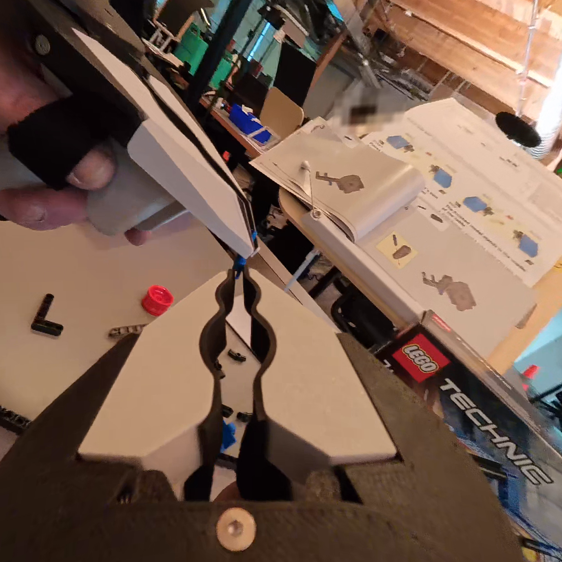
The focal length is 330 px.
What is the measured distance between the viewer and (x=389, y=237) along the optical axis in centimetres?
42.0

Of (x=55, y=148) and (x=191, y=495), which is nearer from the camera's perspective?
(x=55, y=148)

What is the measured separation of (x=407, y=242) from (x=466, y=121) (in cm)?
31.2

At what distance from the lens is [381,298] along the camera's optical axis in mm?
393

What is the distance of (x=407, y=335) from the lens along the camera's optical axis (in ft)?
0.917

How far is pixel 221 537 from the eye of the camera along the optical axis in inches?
1.82

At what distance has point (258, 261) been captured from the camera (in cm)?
67.3

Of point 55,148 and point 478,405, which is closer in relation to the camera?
point 55,148

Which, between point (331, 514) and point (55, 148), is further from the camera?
point (55, 148)

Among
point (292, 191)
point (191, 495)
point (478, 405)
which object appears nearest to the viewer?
point (191, 495)

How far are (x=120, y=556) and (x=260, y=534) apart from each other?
0.066ft

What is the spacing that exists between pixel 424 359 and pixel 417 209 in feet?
0.771

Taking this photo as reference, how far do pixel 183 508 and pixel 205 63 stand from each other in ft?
3.897

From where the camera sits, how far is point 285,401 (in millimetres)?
73

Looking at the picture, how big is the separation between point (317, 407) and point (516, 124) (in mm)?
3564

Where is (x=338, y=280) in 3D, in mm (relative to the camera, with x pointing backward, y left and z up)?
(-2545, -404, -3)

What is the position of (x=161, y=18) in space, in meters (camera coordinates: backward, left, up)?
(-2.705, 0.995, 2.115)

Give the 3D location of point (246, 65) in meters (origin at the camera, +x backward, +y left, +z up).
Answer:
(-4.378, 0.487, 2.737)

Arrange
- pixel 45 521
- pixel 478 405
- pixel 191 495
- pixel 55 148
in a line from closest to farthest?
pixel 45 521 → pixel 55 148 → pixel 191 495 → pixel 478 405

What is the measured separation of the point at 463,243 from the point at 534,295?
0.096 m

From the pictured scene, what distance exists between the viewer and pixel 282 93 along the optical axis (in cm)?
207.9

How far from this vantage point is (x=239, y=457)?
28.8 centimetres

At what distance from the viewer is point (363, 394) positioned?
0.254 ft
